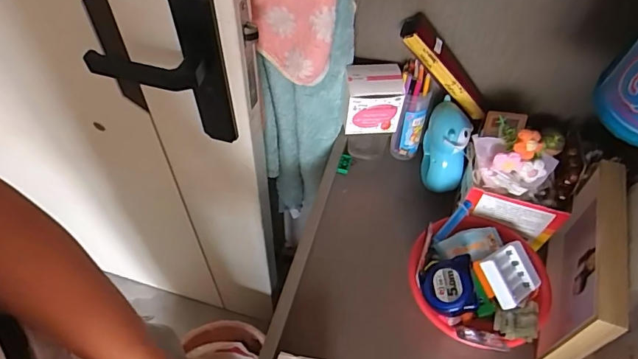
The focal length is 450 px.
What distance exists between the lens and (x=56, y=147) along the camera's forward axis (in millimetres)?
738

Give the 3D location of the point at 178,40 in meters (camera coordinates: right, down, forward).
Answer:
(-0.159, -0.157, 0.506)

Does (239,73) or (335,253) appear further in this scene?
(335,253)

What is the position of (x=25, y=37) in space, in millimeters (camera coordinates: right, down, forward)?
(-383, -185, 582)

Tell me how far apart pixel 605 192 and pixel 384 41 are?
33.9 centimetres

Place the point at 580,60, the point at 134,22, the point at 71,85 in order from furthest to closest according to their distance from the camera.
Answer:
1. the point at 71,85
2. the point at 580,60
3. the point at 134,22

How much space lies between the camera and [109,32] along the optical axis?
53.6 cm

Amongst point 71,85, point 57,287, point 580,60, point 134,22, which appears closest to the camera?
point 57,287

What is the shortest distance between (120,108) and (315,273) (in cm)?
37.1

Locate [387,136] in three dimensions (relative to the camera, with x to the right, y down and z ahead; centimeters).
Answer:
(11.2, -7.0, 74.0)

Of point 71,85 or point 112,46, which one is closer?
point 112,46

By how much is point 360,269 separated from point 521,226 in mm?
228

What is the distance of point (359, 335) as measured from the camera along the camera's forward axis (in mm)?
603

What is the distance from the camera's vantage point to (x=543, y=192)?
1.971ft

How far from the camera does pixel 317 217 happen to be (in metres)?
0.65

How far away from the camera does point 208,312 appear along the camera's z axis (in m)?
1.23

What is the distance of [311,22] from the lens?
539mm

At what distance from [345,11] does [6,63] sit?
0.48 metres

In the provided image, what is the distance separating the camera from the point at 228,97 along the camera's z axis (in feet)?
1.82

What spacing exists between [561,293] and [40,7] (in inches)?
29.73

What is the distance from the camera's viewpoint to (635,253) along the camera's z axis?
464 millimetres

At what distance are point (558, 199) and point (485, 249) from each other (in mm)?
118

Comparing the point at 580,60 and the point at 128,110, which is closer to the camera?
the point at 580,60
